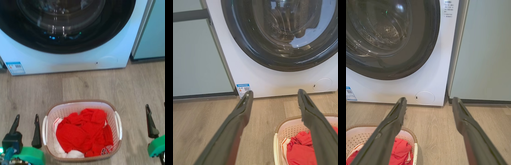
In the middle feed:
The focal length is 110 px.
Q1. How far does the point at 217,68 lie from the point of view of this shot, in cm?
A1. 58.6 cm

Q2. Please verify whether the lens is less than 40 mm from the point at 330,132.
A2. No

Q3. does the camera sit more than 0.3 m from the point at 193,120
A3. Yes

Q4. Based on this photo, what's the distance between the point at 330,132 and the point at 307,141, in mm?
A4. 435 mm

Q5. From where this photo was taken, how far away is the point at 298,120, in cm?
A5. 41.7 cm

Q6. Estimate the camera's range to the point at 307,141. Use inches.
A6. 16.1 in

